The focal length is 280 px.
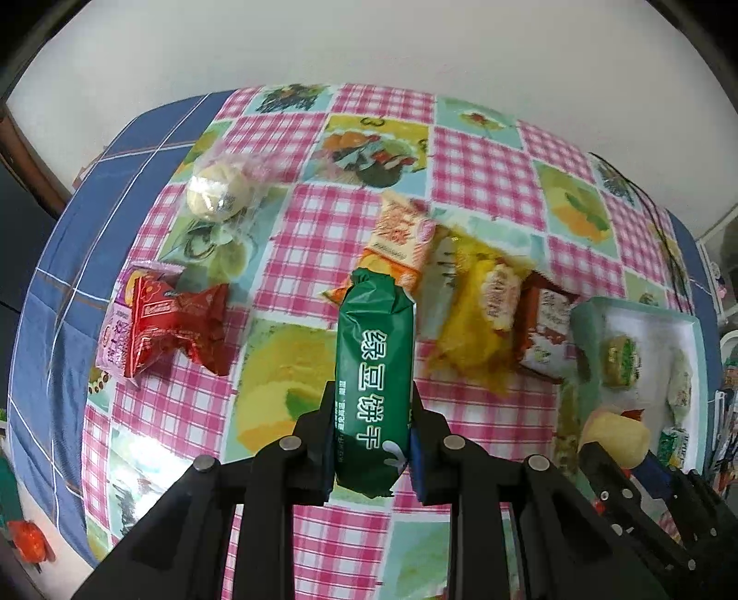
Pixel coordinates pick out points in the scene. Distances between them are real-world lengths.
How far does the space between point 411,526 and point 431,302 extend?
0.532 ft

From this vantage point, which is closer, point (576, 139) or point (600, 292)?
point (600, 292)

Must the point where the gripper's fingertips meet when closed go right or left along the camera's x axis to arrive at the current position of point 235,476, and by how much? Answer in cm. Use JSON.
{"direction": "left", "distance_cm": 3.8}

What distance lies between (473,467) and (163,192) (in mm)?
358

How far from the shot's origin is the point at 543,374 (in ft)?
0.562

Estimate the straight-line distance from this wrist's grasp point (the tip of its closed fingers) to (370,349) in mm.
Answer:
51

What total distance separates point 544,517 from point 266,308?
0.200 metres

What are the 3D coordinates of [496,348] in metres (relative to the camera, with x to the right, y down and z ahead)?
(0.077, 0.019, 0.157)

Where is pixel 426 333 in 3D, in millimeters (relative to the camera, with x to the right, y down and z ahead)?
(41, 12, 198)

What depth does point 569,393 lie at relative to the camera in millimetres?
186

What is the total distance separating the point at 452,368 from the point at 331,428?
0.125 m

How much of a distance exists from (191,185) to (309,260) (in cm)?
12.2

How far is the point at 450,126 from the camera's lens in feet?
0.883

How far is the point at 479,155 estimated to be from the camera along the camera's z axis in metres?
0.255

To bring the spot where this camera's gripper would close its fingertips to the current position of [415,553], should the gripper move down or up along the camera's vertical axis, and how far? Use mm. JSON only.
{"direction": "down", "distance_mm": 128}

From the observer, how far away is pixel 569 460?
0.168 m

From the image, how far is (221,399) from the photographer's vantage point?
17.6 cm

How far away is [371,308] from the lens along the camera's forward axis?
3.39 inches

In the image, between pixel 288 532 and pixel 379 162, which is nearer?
pixel 288 532

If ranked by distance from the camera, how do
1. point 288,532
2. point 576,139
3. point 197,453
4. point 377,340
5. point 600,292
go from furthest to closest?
1. point 576,139
2. point 600,292
3. point 197,453
4. point 377,340
5. point 288,532

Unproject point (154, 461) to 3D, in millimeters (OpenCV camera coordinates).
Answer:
(-168, 114, 154)

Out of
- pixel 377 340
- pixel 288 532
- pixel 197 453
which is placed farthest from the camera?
pixel 197 453

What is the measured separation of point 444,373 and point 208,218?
22.1cm

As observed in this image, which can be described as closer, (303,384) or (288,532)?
(288,532)

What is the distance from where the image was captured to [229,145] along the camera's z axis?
10.06 inches

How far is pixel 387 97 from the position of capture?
28.2 centimetres

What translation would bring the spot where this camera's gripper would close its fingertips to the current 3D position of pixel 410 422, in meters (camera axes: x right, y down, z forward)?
(0.014, -0.001, -0.043)
